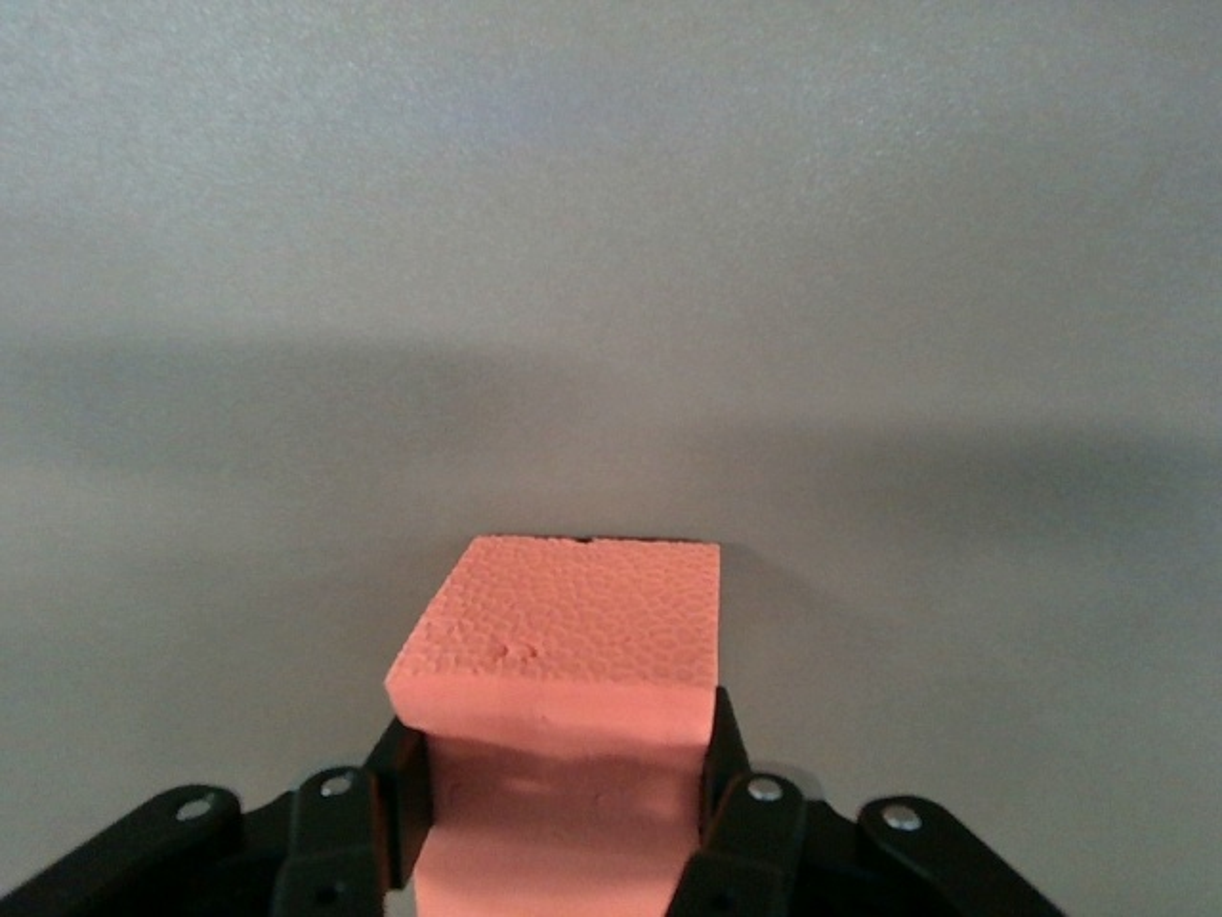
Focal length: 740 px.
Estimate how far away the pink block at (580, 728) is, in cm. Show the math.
Real size ≈ 5.4 cm
Opposite edges: (410, 725), (708, 731)
Size in the image = sqrt((708 - 410)^2 + (731 - 725)^2) = 298 px
Distance from the camera = focal length * real size / size in the image = 740 * 5.4 / 298 = 13.4 cm
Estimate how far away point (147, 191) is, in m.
0.163
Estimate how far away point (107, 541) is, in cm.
18.5
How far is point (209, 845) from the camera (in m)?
0.102
